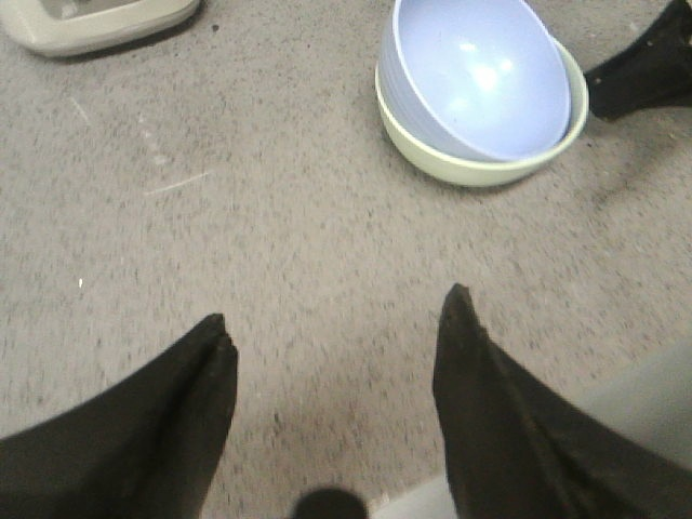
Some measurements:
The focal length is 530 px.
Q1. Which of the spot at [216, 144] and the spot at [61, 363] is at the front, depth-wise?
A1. spot at [61, 363]

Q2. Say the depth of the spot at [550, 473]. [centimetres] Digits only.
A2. 7.3

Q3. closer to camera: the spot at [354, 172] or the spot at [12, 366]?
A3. spot at [12, 366]

